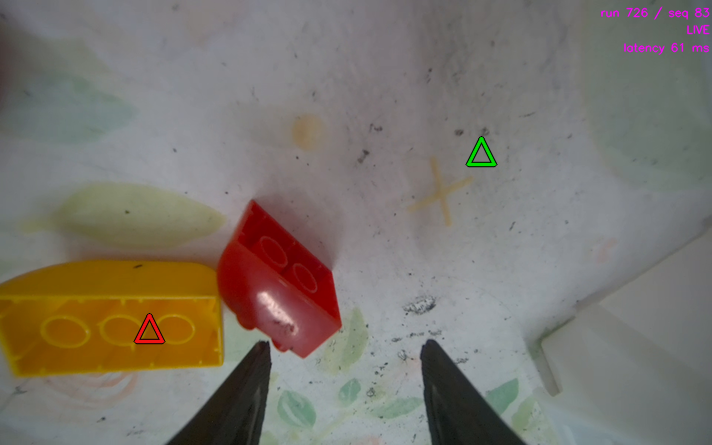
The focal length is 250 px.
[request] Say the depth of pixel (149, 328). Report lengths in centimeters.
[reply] About 9.0 centimetres.
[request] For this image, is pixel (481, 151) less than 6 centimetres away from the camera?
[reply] No.
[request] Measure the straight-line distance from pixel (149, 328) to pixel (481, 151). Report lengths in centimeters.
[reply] 14.5 centimetres
